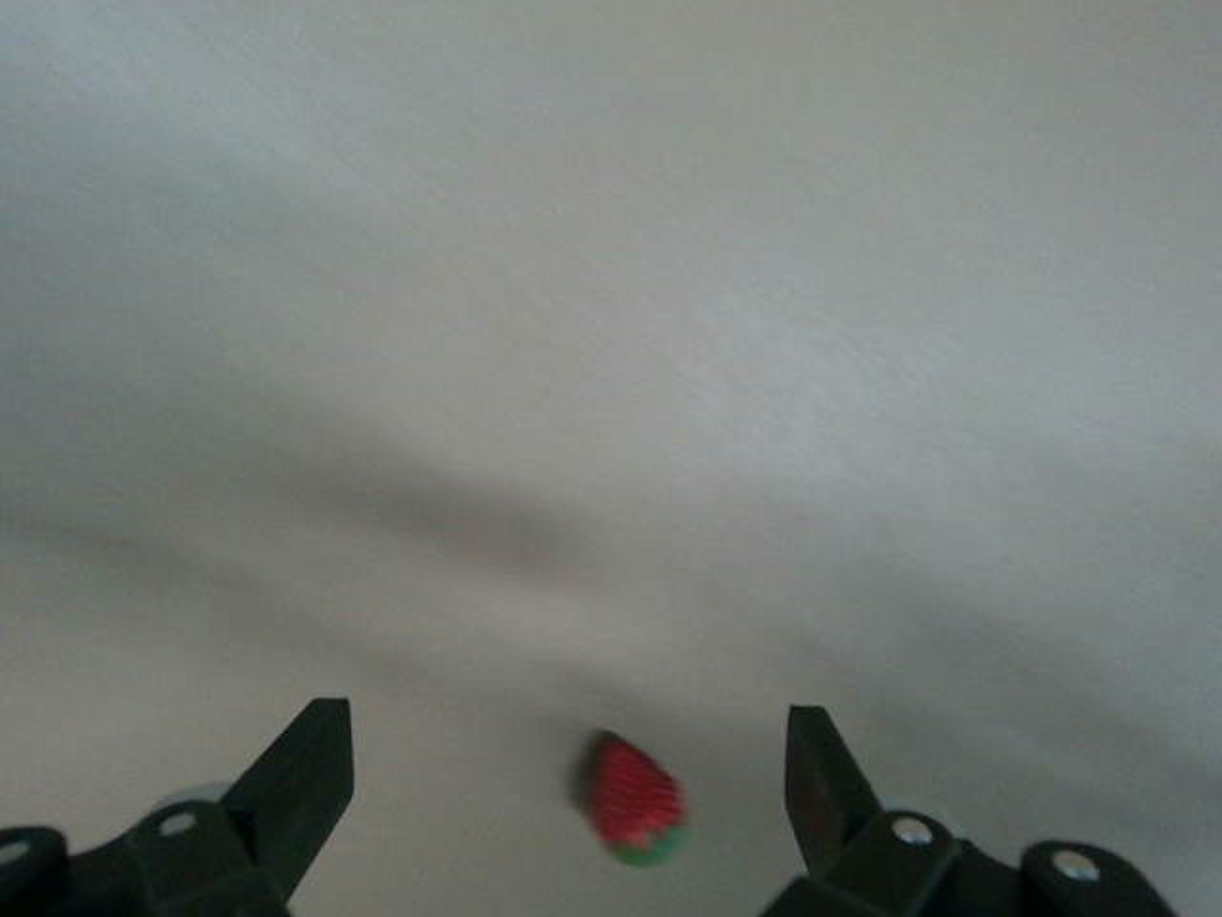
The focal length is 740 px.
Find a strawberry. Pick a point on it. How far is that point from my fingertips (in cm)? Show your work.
Where the fingertips would meet: pixel (570, 746), depth ≈ 16.4 cm
Strawberry: pixel (634, 801), depth ≈ 24.5 cm
Ahead = object depth - fingertip depth = 24.5 - 16.4 = 8.1 cm
Right of the fingertips ≈ 1.6 cm
Down from the fingertips ≈ 4.9 cm
Straight-line distance = √(ahead² + right² + down²) = √(8.1² + 1.6² + 4.9²) = 9.6 cm
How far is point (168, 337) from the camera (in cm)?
21.2
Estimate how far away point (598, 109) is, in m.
0.216
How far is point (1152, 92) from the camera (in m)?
0.238
